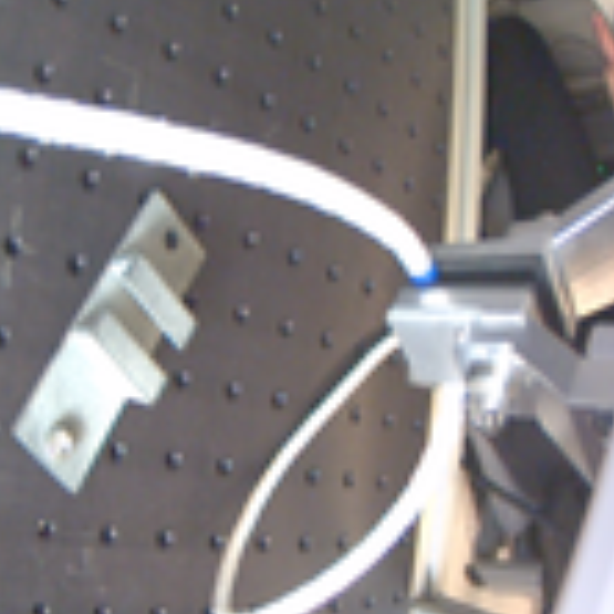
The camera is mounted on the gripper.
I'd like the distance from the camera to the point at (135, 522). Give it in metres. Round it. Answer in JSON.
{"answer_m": 0.21}
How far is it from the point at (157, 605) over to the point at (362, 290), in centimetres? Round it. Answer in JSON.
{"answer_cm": 15}
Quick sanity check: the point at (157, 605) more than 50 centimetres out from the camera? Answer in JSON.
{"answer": false}
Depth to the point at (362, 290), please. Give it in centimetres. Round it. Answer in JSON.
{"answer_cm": 29}
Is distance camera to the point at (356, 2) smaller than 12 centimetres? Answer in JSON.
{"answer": false}
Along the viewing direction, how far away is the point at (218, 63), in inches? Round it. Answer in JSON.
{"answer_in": 9}
